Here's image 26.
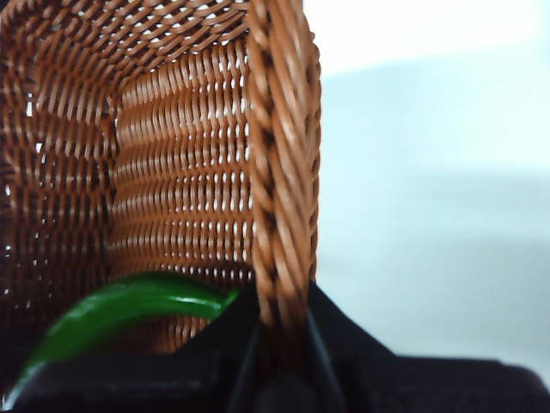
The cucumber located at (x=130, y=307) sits 16.0 cm from the camera.
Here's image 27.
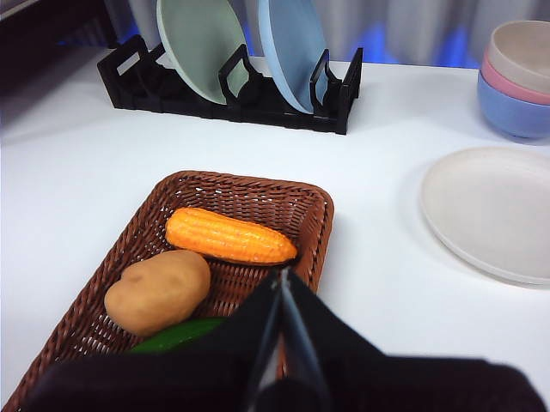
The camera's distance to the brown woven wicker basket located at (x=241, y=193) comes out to 42.2 cm.
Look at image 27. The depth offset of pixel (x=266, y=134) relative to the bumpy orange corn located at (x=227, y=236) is 21.7 cm.
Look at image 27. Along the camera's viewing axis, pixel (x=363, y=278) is 39.6 cm out.
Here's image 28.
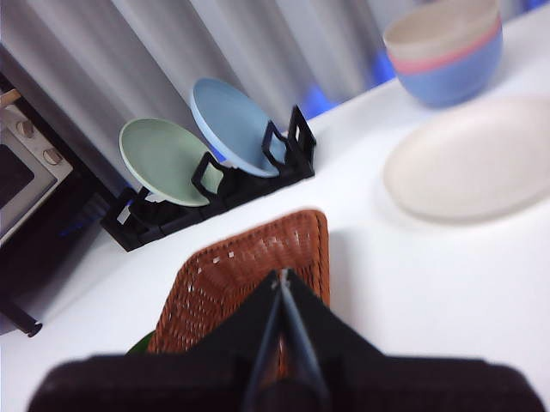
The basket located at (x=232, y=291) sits 47.1 cm from the camera.
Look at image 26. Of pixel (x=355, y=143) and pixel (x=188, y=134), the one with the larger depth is pixel (x=355, y=143).
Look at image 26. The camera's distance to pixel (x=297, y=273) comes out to 9.3 cm.
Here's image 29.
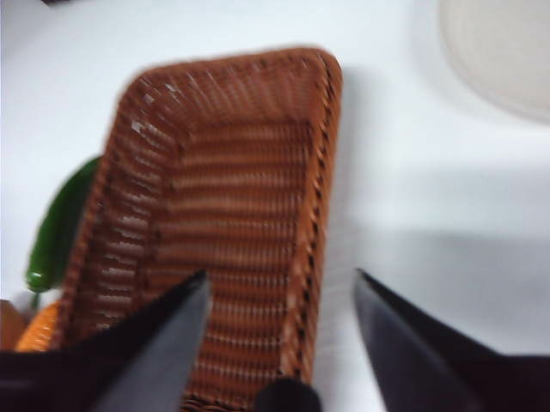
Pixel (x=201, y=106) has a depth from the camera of 33.1 cm.
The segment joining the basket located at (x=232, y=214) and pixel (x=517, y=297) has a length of 20.5 cm.
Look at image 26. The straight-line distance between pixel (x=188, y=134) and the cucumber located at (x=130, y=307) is 9.3 cm.
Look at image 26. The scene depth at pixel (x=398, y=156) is 30.7 cm.
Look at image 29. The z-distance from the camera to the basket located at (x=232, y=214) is 31.2 cm.
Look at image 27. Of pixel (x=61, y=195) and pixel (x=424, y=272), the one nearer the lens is pixel (x=424, y=272).
